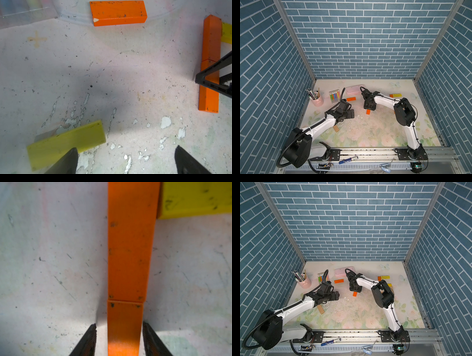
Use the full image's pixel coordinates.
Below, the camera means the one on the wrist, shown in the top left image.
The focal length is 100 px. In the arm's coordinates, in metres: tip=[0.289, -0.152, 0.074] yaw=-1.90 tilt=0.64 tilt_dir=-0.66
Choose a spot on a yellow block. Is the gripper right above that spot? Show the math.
Yellow block: pixel (65, 143)
Spot straight below the gripper: (116, 132)
Error right in the image ≈ -0.064 m
Error up in the image ≈ -0.006 m
Image right, in the arm's axes = (cos(yaw), sin(yaw)) = (cos(-1.90), sin(-1.90)) = (-0.323, -0.946)
Image up, in the arm's axes = (-sin(yaw), cos(yaw)) = (0.946, -0.323)
Move = error right × image right + error up × image up = -0.064 × (-0.323, -0.946) + (-0.006) × (0.946, -0.323) = (0.015, 0.062) m
Target = tip + move = (0.289, -0.152) + (0.015, 0.062) = (0.304, -0.090) m
Distance to move = √(0.015² + 0.062²) = 0.064 m
Lined up (within 0.02 m)? 0.064 ≥ 0.02, so no
